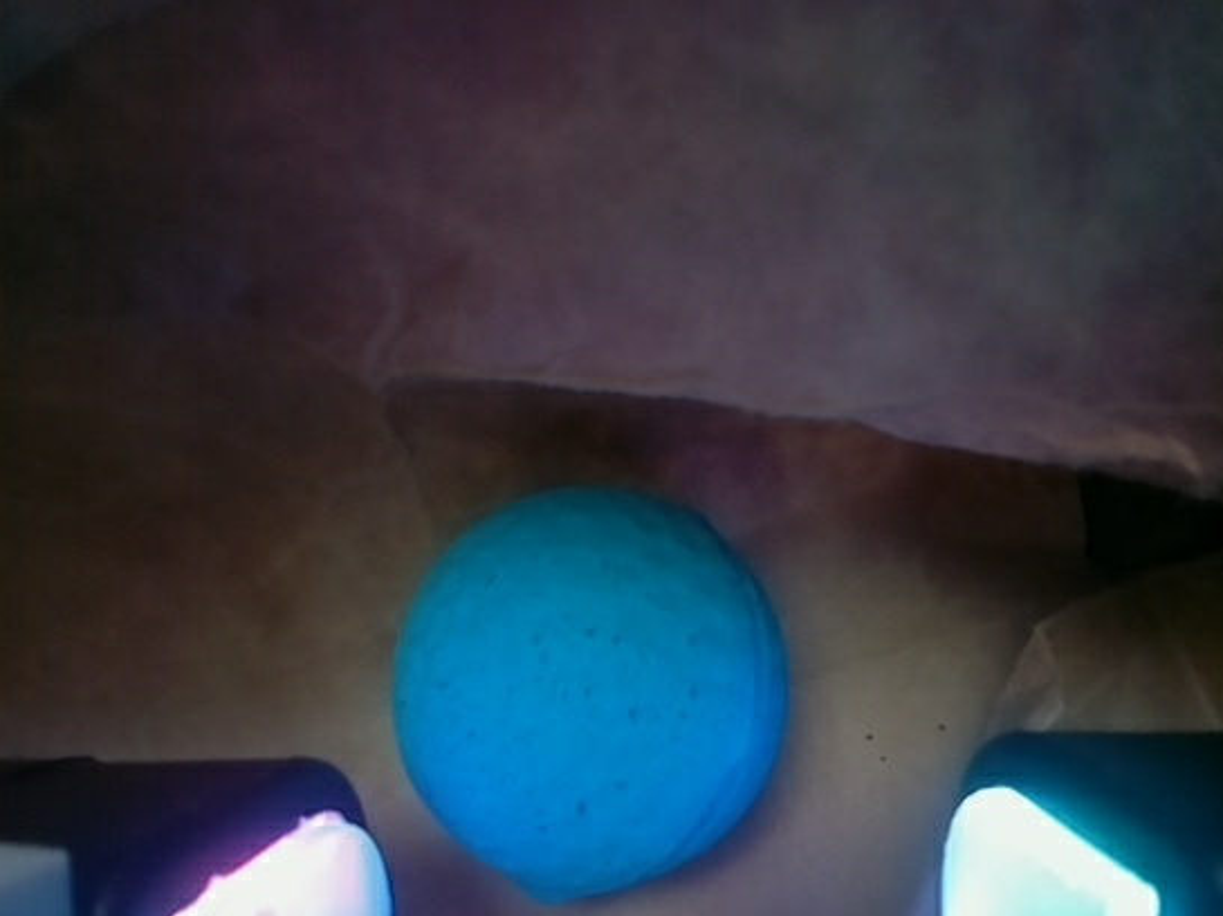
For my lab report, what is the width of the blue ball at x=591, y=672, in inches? about 1.5 in
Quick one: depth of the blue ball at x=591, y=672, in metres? about 0.063 m
